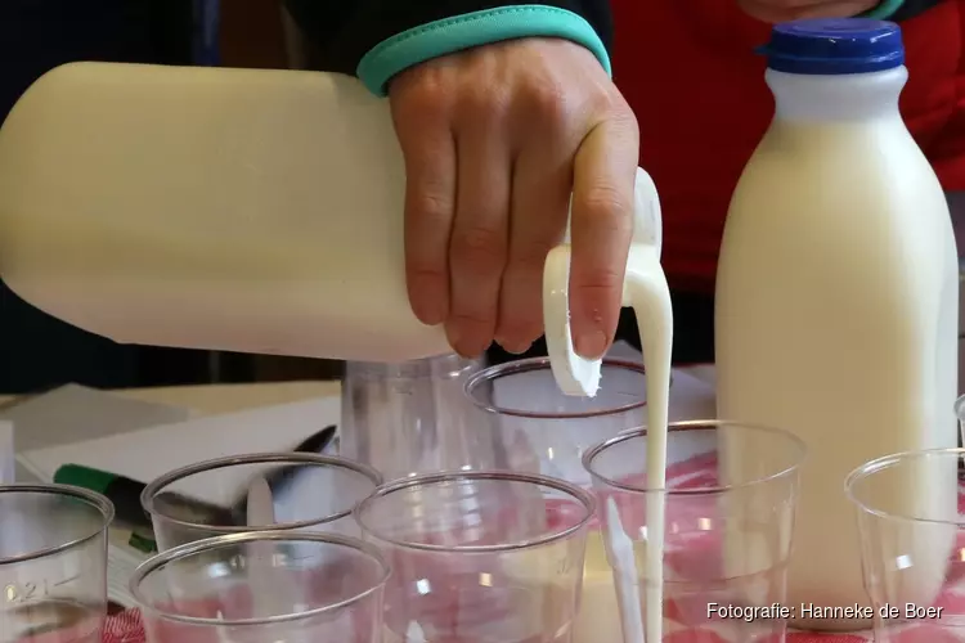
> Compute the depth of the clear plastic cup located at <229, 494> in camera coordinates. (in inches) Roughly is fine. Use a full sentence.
From the lens, the clear plastic cup located at <229, 494> is about 26 inches away.
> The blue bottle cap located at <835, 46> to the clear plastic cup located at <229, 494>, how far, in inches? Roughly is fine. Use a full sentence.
In the real scene, the blue bottle cap located at <835, 46> and the clear plastic cup located at <229, 494> are separated by 9 inches, point to point.
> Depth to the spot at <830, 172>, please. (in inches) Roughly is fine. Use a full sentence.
The spot at <830, 172> lies at roughly 26 inches from the camera.
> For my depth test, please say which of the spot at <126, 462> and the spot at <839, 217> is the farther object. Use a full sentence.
Between the spot at <839, 217> and the spot at <126, 462>, the one that lies farther from the camera is the spot at <126, 462>.
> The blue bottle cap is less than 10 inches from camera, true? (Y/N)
N
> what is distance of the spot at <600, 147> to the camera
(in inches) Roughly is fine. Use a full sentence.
The camera's distance to the spot at <600, 147> comes out to 24 inches.
